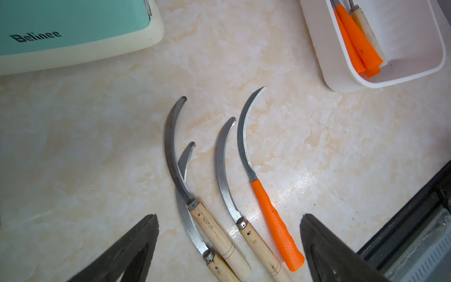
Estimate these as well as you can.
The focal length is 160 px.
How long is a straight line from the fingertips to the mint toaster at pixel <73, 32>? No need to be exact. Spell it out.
Twenty-seven centimetres.
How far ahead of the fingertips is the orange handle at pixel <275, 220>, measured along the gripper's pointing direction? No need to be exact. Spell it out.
Eleven centimetres.
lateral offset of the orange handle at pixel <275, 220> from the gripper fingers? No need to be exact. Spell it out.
Eight centimetres to the right.
